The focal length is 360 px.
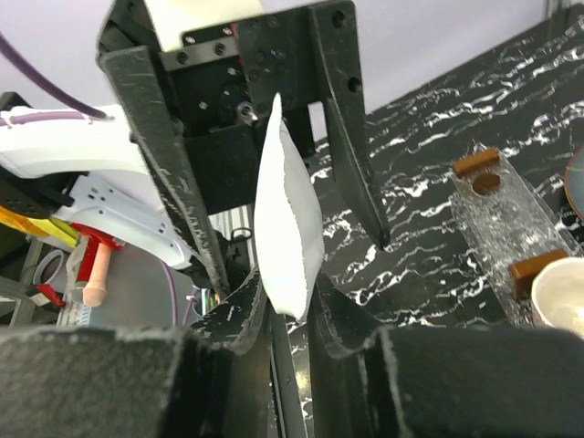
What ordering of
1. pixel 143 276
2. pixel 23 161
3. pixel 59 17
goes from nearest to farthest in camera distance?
1. pixel 23 161
2. pixel 59 17
3. pixel 143 276

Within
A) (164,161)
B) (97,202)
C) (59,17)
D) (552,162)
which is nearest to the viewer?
(164,161)

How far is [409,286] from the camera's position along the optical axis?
1.765ft

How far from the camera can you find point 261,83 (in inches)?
7.42

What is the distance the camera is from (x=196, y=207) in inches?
6.36

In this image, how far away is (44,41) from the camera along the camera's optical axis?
23.32 inches

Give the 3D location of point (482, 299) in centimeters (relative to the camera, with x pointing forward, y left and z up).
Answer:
(48.3, -25.4, -10.5)

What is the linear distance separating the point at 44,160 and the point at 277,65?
0.31 m

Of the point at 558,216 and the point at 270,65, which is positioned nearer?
the point at 270,65

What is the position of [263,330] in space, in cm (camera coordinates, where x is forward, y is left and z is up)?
(8.0, 0.7, -2.4)

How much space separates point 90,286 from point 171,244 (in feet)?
1.45

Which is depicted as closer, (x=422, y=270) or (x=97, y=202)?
(x=97, y=202)

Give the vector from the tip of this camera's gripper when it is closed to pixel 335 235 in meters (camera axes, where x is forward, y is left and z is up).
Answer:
(0.497, -0.073, -0.004)

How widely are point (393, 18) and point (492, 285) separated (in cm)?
50.6

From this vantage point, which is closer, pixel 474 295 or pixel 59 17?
pixel 474 295

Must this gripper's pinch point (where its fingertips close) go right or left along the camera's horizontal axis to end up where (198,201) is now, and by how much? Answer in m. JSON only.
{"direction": "left", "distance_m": 0.043}

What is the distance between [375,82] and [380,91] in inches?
0.94

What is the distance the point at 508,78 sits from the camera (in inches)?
25.34

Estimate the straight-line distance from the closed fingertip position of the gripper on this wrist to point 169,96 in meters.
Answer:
0.10

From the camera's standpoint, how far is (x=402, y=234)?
58.7 centimetres

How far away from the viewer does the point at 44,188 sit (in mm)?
413

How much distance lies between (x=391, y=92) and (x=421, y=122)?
0.390ft

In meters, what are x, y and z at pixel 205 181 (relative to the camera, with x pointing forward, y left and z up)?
(0.208, 0.052, 0.024)

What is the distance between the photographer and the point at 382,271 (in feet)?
1.87

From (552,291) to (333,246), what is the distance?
34.2 centimetres

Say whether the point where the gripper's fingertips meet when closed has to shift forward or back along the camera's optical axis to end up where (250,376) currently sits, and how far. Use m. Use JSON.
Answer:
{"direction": "back", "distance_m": 0.093}

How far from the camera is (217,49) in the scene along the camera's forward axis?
180 mm
